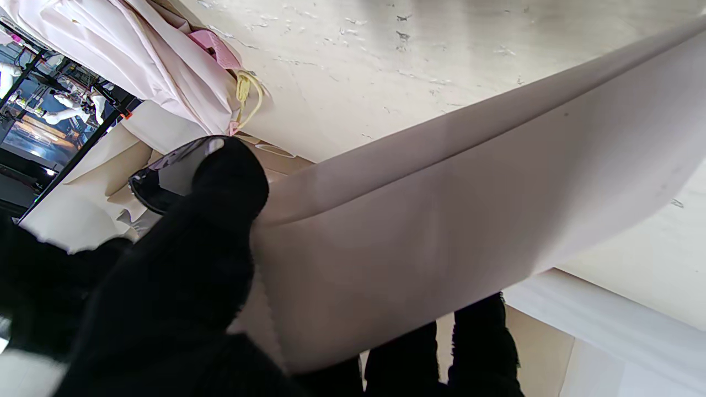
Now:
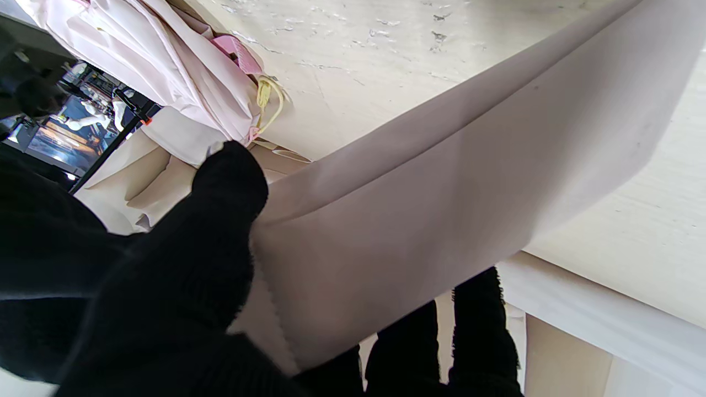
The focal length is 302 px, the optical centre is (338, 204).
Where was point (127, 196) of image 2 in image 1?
[107, 191]
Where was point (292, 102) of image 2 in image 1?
[271, 97]
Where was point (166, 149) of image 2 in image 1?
[147, 144]
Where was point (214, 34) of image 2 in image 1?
[191, 28]
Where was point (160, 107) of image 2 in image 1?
[140, 101]
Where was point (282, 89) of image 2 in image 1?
[261, 84]
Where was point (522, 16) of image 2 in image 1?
[474, 19]
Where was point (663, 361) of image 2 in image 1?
[621, 342]
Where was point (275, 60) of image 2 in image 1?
[252, 55]
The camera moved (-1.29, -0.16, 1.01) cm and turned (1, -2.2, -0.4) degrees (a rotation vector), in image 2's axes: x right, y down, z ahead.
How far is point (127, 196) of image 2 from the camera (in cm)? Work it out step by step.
Same point in image 1: (107, 191)
Lens distortion: small
Without the rotation = (107, 191) rotated by (-1, 2.2, 0.4) degrees = (125, 195)
Parallax in x = 125 − 127 = -2 px, too small to triangulate
Depth ≈ 84.8 cm
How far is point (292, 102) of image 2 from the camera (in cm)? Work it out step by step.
Same point in image 1: (271, 97)
Lens distortion: small
Without the rotation = (271, 97) rotated by (-1, 2.2, 0.4) degrees = (284, 103)
Parallax in x = 284 − 292 = -8 px, too small to triangulate
Depth ≈ 45.4 cm
